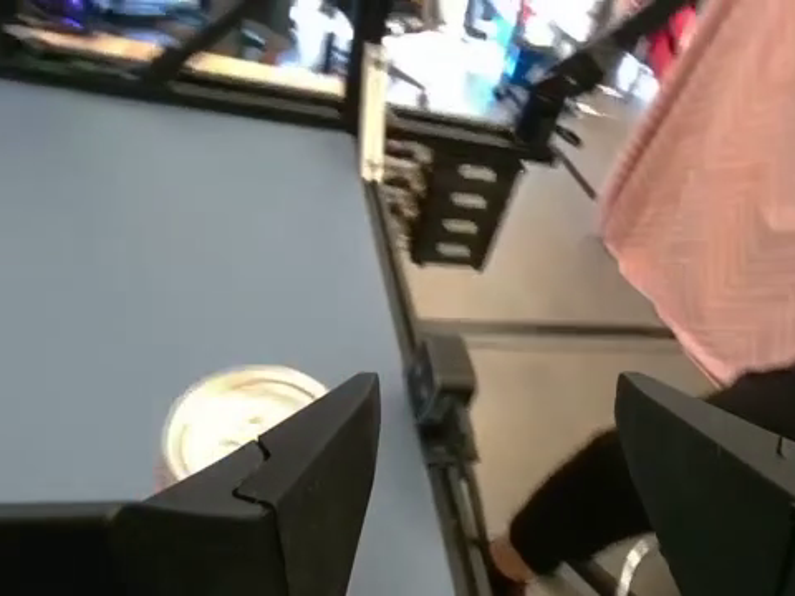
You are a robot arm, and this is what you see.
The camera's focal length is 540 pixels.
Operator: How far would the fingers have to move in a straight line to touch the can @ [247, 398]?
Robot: It measures 11 cm.
